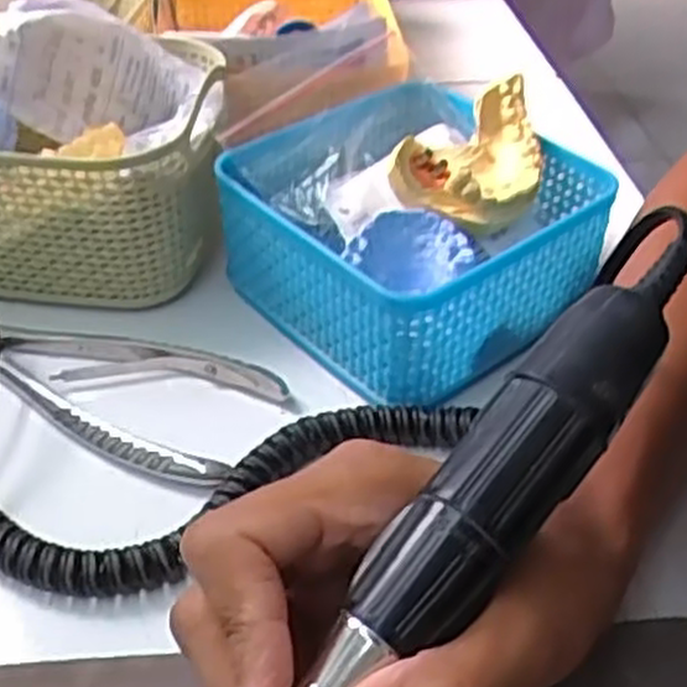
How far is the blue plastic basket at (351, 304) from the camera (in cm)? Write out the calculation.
Edge pixels: (216, 186), (618, 186)
True size ≈ 17.6 cm
Apparent size = 618 - 216 = 402 px
Focal length ≈ 910 px
Depth = focal length * true size / apparent size = 910 * 17.6 / 402 = 39.8 cm
